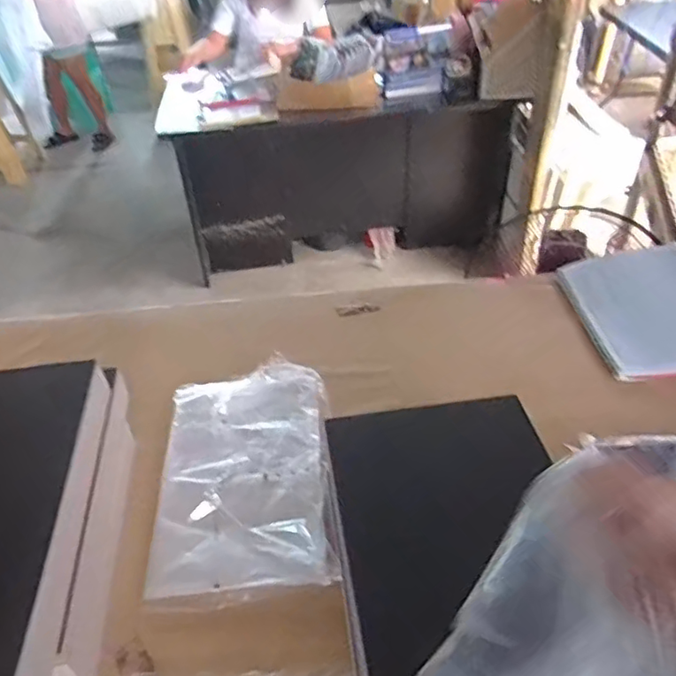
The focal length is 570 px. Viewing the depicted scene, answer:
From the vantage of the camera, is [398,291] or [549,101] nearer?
[398,291]

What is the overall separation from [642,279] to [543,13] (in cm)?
139.6

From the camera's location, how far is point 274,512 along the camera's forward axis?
0.745 metres

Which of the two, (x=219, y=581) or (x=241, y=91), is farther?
(x=241, y=91)

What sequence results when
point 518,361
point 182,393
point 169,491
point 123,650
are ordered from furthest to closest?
point 518,361 > point 182,393 > point 169,491 > point 123,650

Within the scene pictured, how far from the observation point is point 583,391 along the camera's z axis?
0.967 metres

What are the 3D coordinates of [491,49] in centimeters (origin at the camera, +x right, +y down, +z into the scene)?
(60.3, -113.7, 225.2)

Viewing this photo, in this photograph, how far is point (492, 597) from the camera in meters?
0.293

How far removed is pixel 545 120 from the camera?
2470 mm

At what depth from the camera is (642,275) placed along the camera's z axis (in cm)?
103.3

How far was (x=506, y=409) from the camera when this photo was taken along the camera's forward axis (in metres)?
0.770

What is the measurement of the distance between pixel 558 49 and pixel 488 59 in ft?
0.917

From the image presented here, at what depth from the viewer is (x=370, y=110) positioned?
2547mm

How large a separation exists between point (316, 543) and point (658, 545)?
1.641 ft

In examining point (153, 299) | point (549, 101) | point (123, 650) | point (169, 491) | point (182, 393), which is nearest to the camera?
point (123, 650)

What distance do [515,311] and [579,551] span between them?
2.710ft

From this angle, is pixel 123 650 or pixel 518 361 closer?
pixel 123 650

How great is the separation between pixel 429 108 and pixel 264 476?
87.88 inches

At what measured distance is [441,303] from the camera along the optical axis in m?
1.117

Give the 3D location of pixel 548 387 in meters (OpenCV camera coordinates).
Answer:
(0.362, 0.085, 0.998)

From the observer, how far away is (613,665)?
0.252 m

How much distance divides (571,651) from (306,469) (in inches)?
21.83

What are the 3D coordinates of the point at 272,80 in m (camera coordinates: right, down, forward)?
(-0.278, -1.083, 2.394)
